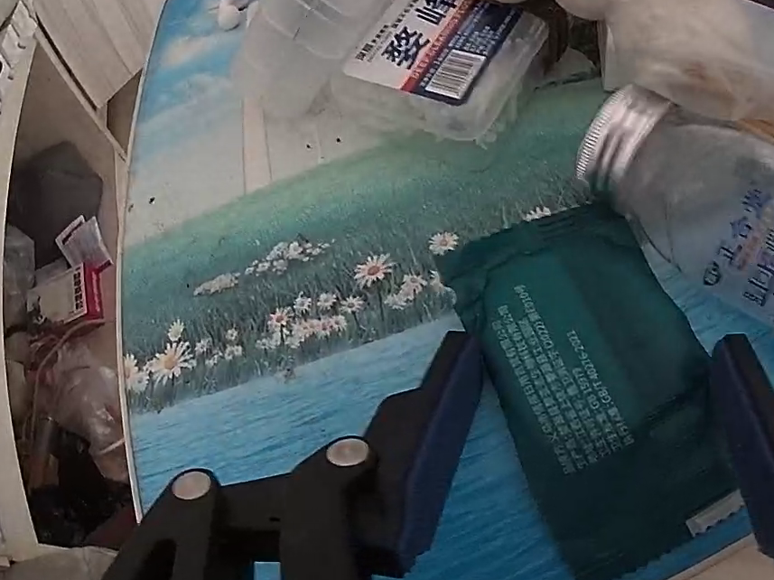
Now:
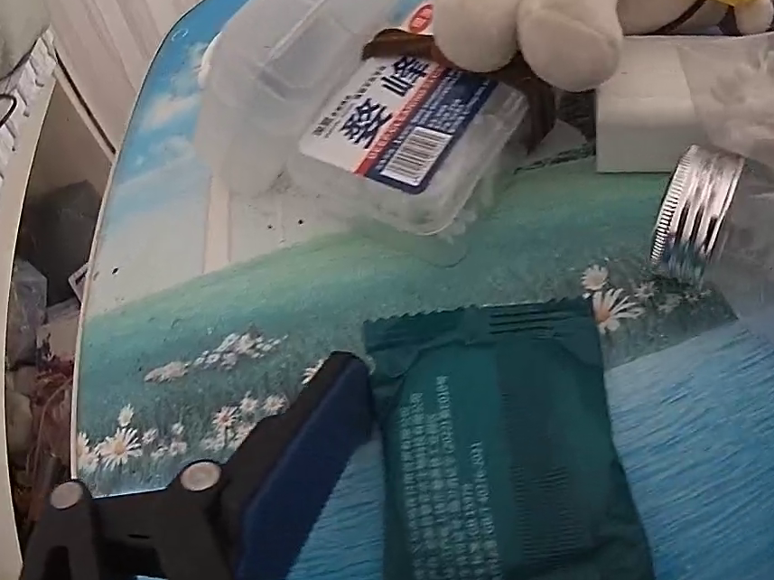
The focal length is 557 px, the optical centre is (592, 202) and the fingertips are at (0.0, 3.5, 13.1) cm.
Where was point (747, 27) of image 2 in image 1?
out of view
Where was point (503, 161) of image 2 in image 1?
[526, 80]
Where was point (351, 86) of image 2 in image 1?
[388, 16]
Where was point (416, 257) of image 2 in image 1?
[450, 164]
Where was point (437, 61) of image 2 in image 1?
out of view
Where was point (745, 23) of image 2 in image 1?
out of view
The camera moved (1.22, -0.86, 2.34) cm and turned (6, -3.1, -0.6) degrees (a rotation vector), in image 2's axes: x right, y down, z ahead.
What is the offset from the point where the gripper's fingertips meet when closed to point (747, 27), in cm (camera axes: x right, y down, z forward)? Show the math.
In image 1: out of view, so can't triangulate
Depth ≈ 15.3 cm
Right of the camera ≈ 4.5 cm
Down from the camera ≈ -5.1 cm
From the fingertips = (right, down, depth) − fingertips = (4.5, -5.1, 15.3) − (0.0, 3.5, 13.1) = (4.5, -8.6, 2.2) cm
Between the fingers? no
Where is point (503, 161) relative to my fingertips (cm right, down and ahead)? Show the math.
In image 1: (526, 80)
Lens distortion: small
Without the rotation = (526, 80) rotated by (-6, 3.1, 0.6) degrees = (558, 140)
Disparity in x = 558 − 503 = 55 px
Pixels from centre = 558 − 592 = -34 px
Depth = (focal length × move right − pixels from centre × move ahead) ÷ disparity = (557 × 1.22 − (-34) × 2.34) ÷ 55 = (679.54 − (-79.56)) ÷ 55 = 759.1 ÷ 55 = 13.8 cm
Right of the camera = (x − centre x) × depth ÷ focal length = (503 − 592) × 13.8 ÷ 557 = -2.2 cm
Down from the camera = (y − centre y) × depth ÷ focal length = (161 − 202) × 13.8 ÷ 557 = -1.0 cm
From the fingertips = (right, down, depth) − fingertips = (-2.2, -1.0, 13.8) − (0.0, 3.5, 13.1) = (-2.2, -4.5, 0.7) cm
Between the fingers? no
